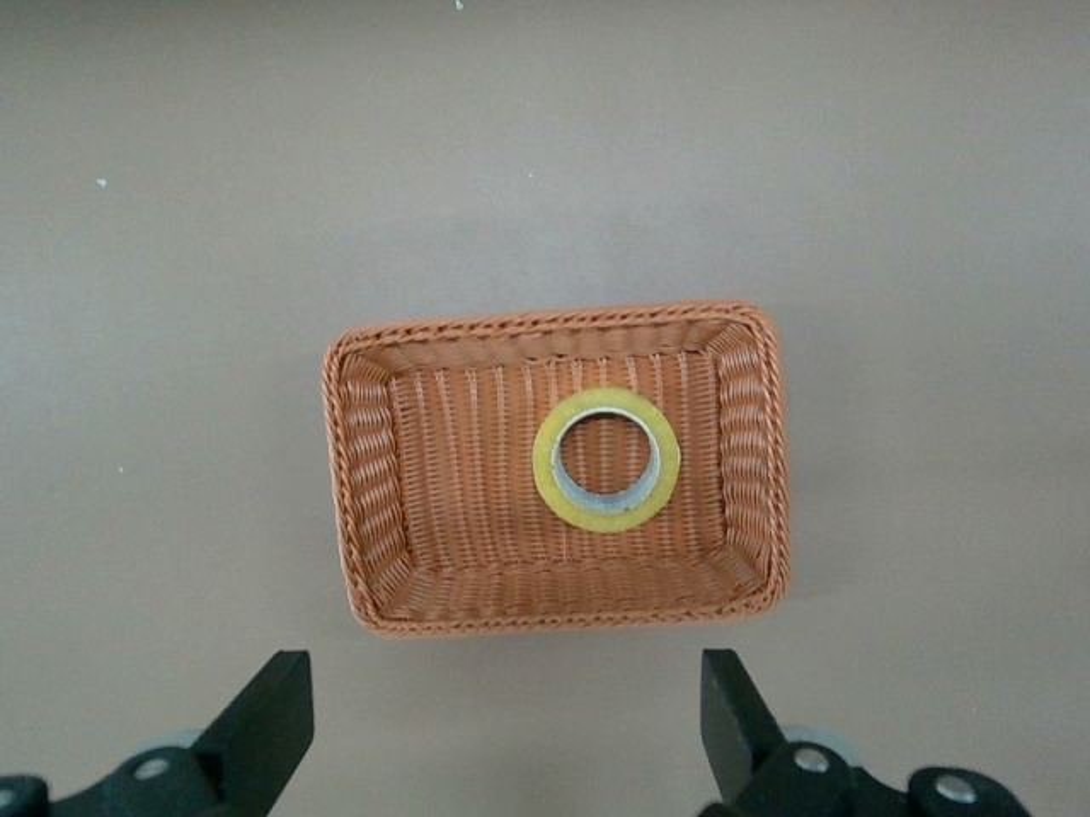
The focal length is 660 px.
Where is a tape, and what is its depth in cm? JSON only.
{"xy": [585, 509], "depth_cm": 50.4}
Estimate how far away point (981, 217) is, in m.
0.53
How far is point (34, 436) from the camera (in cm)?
56.7
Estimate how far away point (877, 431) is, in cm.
54.7
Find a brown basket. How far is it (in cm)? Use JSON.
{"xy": [436, 407], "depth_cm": 55.2}
